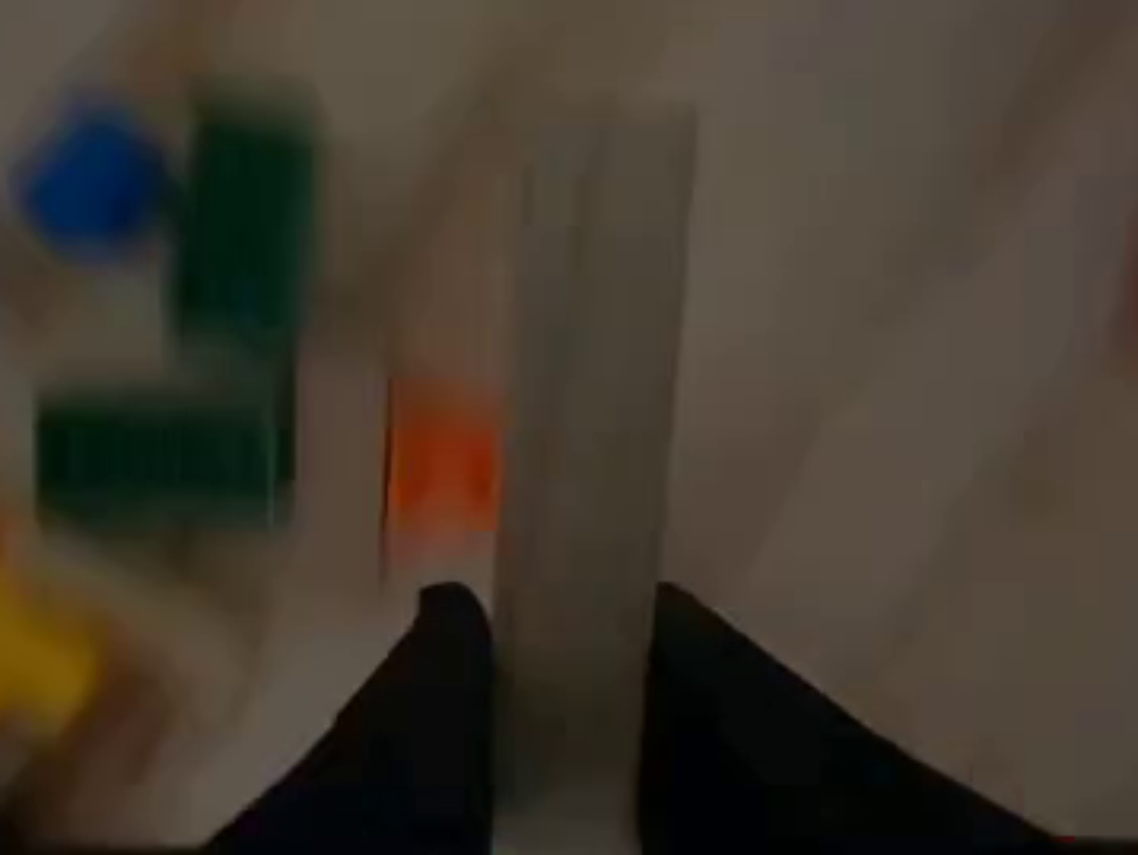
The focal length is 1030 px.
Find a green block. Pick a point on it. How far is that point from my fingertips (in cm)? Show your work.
Where the fingertips would meet: pixel (566, 631), depth ≈ 11.0 cm
Green block: pixel (249, 198), depth ≈ 26.5 cm
Forward = object depth - fingertip depth = 26.5 - 11.0 = 15.5 cm
Right of the fingertips ≈ -6.7 cm
Down from the fingertips ≈ -8.4 cm
Straight-line distance = sqrt(forward^2 + right^2 + down^2) = sqrt(15.5^2 + (-6.7)^2 + (-8.4)^2) = 18.9 cm
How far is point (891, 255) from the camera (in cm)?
29.1
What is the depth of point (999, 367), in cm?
29.8
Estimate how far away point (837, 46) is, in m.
0.281
